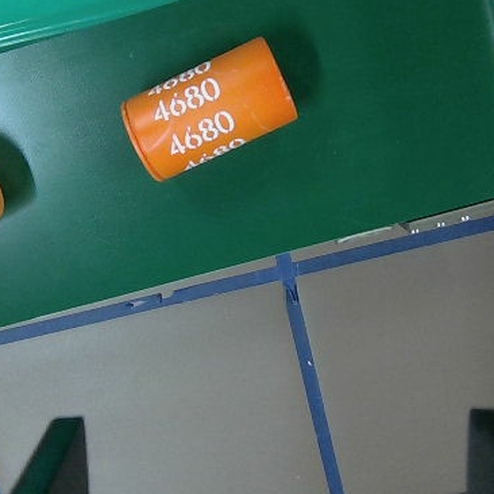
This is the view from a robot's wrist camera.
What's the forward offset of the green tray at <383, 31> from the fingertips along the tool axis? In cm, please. around 18.9 cm
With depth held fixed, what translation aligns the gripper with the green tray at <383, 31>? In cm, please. 7.1 cm to the right, then 12.8 cm up
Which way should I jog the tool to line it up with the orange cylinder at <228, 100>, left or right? left
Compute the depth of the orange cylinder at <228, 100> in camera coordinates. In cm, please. around 30.4 cm
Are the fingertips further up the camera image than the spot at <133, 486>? yes
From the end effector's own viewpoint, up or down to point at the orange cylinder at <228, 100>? up
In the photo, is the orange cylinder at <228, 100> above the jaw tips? yes
